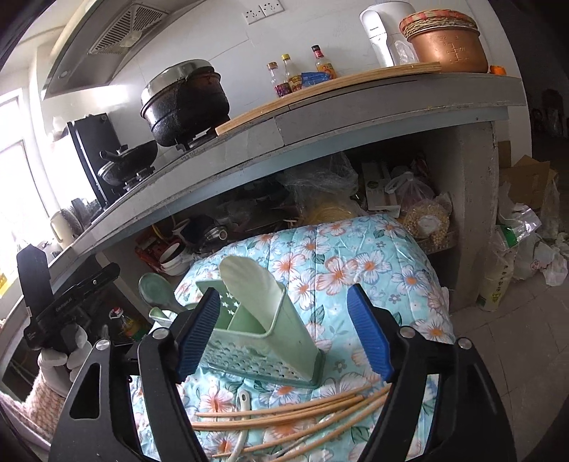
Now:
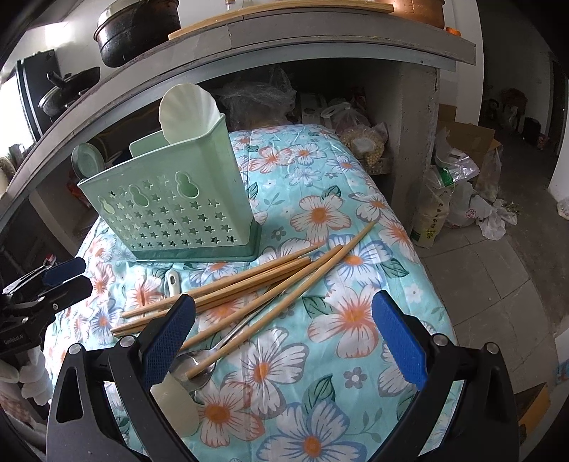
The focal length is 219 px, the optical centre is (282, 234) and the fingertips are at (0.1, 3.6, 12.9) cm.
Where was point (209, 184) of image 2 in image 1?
[276, 356]
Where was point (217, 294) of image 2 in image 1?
[281, 419]
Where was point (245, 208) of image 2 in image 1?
[309, 351]
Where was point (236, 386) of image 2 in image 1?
out of view
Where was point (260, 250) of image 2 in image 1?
[322, 380]
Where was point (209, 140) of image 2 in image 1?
[273, 335]
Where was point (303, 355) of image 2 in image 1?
out of view
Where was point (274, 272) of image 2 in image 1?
[331, 407]
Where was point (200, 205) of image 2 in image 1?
[268, 361]
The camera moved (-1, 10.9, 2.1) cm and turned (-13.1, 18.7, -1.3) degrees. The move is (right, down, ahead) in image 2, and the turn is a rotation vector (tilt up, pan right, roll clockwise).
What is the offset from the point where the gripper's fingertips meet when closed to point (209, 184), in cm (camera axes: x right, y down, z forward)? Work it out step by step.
Same point in image 1: (276, 356)
Lens distortion: too large to triangulate
Depth by eye ~ 16.7 cm
Right of the camera ~ -5.8 cm
Down from the camera ~ -4.0 cm
Offset = (right, down, depth) - fingertips = (-5.8, -4.0, 16.7) - (0.1, 3.6, 12.9) = (-5.9, -7.6, 3.8) cm
Would closing now pinch that exact spot? no
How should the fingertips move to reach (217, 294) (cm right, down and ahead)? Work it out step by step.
Same point in image 1: (281, 419)
Lens distortion: too large to triangulate
Depth by eye ~ 19.9 cm
Right of the camera ~ -6.2 cm
Down from the camera ~ 5.8 cm
Offset = (right, down, depth) - fingertips = (-6.2, 5.8, 19.9) - (0.1, 3.6, 12.9) = (-6.3, 2.2, 7.0) cm
Would closing now pinch that exact spot? no
